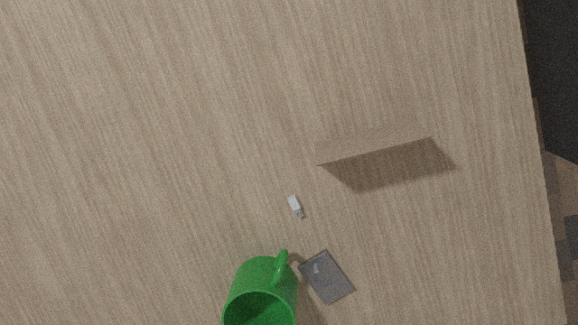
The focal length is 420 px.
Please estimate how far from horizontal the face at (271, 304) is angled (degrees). 0
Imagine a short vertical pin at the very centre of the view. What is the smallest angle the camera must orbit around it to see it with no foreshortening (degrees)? 74
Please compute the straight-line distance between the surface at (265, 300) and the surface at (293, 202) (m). 0.156
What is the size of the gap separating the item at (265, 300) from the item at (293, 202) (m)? 0.042
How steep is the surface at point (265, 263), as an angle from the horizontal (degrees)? 90
